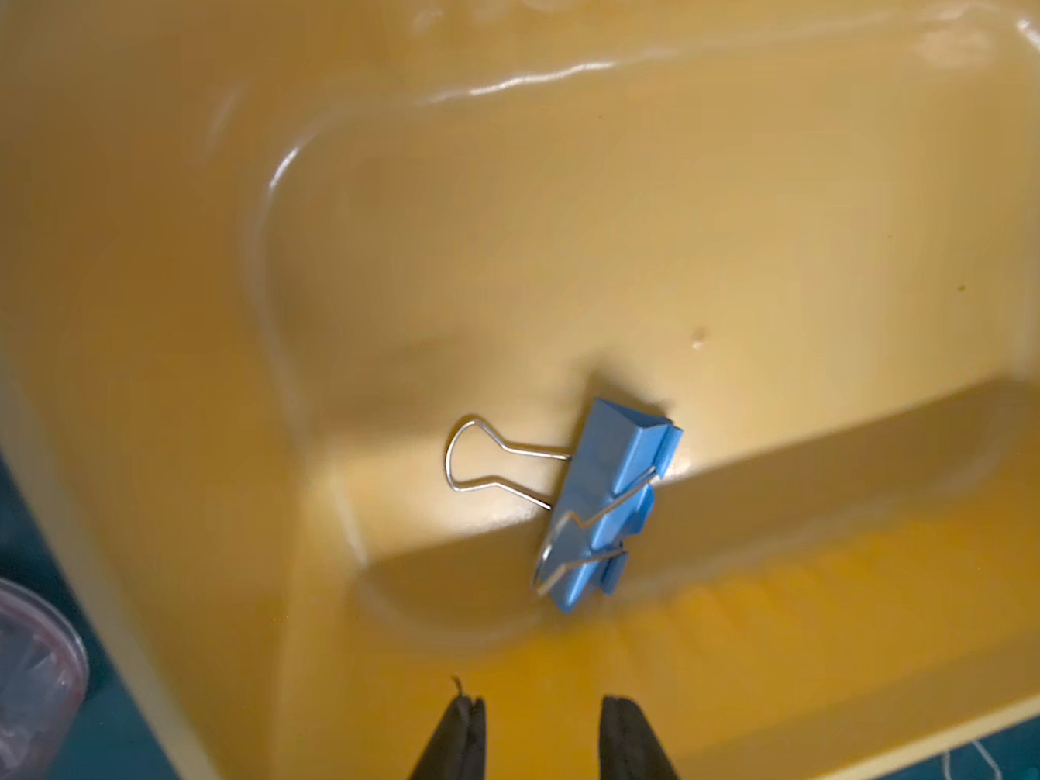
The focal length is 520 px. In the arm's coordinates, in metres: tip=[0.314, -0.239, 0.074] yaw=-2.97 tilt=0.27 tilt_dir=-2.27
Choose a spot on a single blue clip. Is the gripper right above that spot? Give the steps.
Single blue clip: pixel (614, 499)
Spot straight below the gripper: (504, 561)
Error right in the image ~ 0.029 m
Error up in the image ~ 0.020 m
Image right, in the arm's axes = (cos(yaw), sin(yaw)) = (cos(-2.97), sin(-2.97)) = (-0.985, -0.171)
Image up, in the arm's axes = (-sin(yaw), cos(yaw)) = (0.171, -0.985)
Move = error right * image right + error up * image up = 0.029 * (-0.985, -0.171) + 0.020 * (0.171, -0.985) = (-0.025, -0.025) m
Target = tip + move = (0.314, -0.239) + (-0.025, -0.025) = (0.289, -0.264) m
Distance to move = sqrt((-0.025)**2 + (-0.025)**2) = 0.035 m
Lined up (within 0.02 m)? 0.035 >= 0.02, so no
